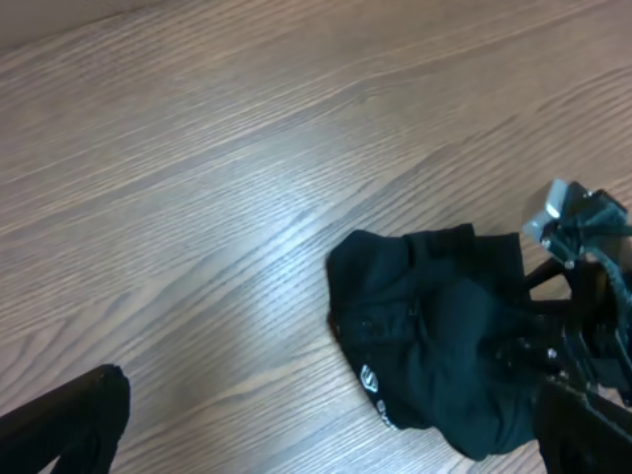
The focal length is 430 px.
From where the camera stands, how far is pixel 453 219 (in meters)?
0.45

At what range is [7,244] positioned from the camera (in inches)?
15.17

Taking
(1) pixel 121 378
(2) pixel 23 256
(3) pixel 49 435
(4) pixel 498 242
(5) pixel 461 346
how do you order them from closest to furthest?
1. (3) pixel 49 435
2. (1) pixel 121 378
3. (5) pixel 461 346
4. (2) pixel 23 256
5. (4) pixel 498 242

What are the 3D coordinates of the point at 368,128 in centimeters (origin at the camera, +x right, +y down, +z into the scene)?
(5.6, -11.5, 45.4)

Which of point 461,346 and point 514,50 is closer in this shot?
point 461,346

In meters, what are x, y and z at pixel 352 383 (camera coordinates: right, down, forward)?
(0.035, 0.142, 0.411)

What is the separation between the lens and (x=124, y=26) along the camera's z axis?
1.412 feet

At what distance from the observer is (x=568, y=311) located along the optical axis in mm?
264

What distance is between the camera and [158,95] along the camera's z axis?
42.6 centimetres

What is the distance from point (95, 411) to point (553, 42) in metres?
0.60

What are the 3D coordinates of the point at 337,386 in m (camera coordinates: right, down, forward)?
(0.021, 0.143, 0.408)

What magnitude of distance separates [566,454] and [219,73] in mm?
439

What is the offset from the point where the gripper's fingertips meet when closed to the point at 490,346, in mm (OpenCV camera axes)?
(133, 52, 233)

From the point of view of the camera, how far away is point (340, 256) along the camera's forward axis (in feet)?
1.35

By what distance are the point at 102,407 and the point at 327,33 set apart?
18.02 inches

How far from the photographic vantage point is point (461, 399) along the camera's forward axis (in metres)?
0.34

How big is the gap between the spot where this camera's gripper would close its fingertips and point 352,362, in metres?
0.31

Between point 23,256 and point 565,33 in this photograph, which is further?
point 565,33

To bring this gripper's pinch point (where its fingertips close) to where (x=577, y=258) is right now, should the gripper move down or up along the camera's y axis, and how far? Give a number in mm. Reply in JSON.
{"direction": "up", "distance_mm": 21}

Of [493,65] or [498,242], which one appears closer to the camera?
[498,242]

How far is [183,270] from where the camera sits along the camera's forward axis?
40.4 cm

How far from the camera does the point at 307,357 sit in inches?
16.05

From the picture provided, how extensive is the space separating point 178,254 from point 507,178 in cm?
35.9

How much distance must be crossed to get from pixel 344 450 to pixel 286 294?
157 millimetres

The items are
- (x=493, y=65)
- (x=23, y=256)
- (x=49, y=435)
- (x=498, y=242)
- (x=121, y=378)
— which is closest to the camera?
(x=49, y=435)

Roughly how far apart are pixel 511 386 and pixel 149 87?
16.72 inches

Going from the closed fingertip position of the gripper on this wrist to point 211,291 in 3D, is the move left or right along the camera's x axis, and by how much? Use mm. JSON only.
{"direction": "left", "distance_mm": 101}
